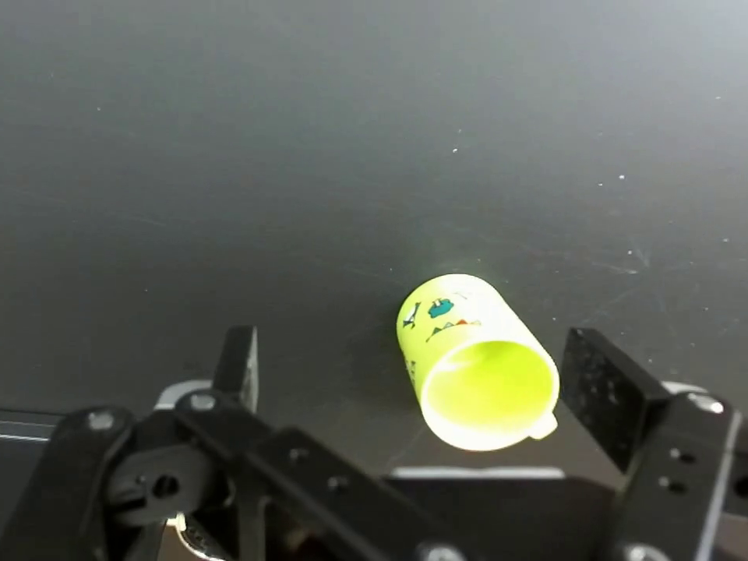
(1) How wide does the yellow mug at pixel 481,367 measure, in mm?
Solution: 81 millimeters
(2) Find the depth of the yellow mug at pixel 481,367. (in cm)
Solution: 43.4 centimeters
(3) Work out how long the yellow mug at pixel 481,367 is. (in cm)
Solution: 12.4 centimeters
